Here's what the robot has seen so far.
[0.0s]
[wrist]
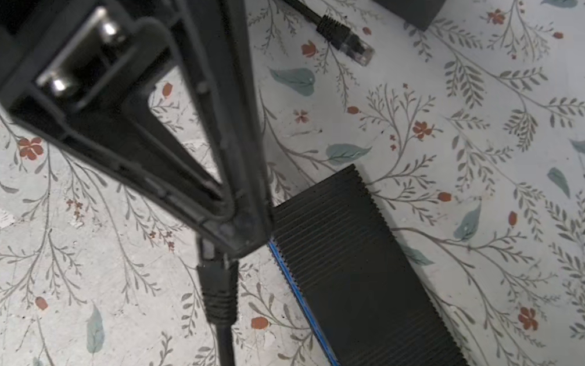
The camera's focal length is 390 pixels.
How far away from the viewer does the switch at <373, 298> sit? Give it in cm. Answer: 22.4
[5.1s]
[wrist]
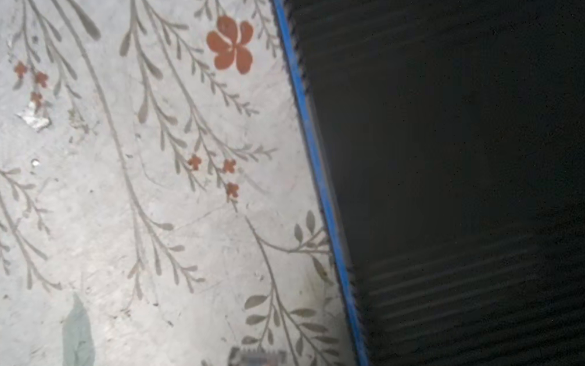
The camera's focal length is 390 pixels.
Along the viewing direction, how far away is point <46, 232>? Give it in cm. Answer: 11.0
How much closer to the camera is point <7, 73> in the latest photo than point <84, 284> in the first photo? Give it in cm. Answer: 11.0
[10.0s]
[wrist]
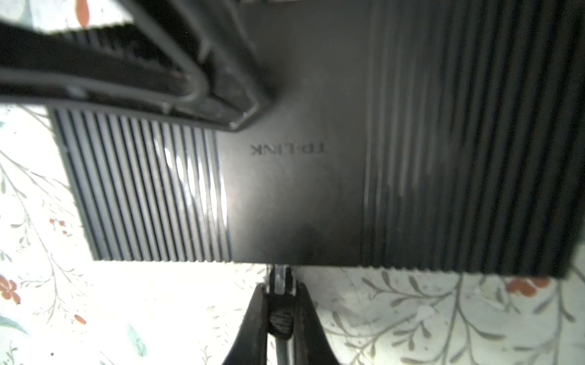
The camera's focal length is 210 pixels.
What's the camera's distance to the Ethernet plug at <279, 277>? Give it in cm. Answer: 8.1
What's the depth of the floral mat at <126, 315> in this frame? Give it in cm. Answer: 11.5
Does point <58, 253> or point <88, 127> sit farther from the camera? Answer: point <58, 253>
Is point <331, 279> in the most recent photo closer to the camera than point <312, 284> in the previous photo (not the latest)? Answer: yes
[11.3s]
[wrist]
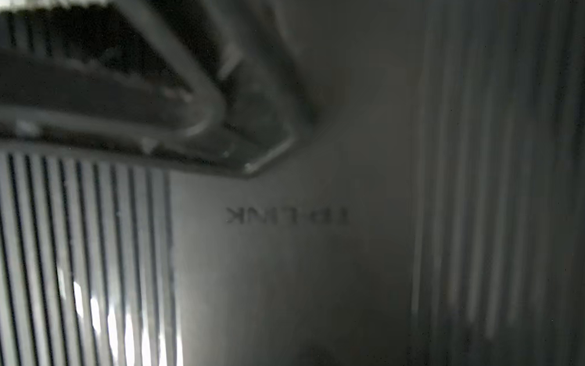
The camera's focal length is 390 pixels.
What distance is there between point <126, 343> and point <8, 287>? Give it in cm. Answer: 2.3
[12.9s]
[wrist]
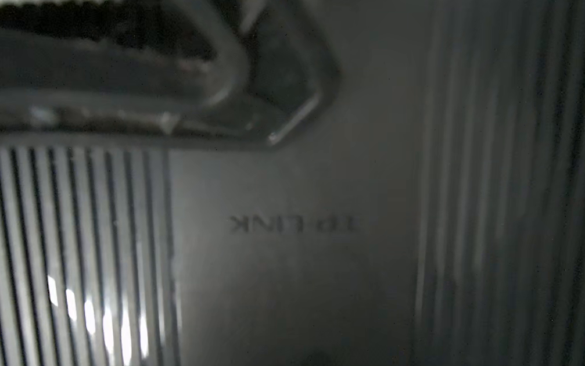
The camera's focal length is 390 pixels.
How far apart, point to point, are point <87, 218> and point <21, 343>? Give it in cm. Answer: 2.5
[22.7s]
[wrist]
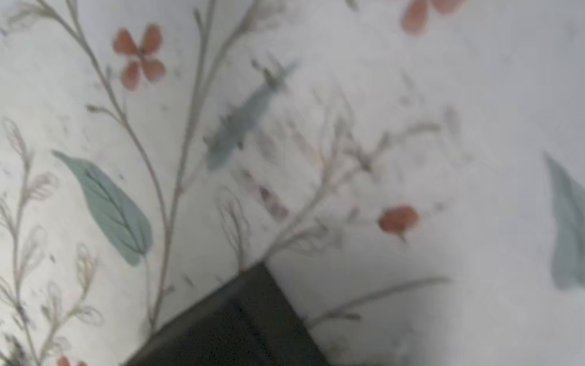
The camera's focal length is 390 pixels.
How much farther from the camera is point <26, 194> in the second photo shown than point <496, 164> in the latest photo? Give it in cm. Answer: 2.5
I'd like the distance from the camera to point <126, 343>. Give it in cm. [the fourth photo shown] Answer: 6.1
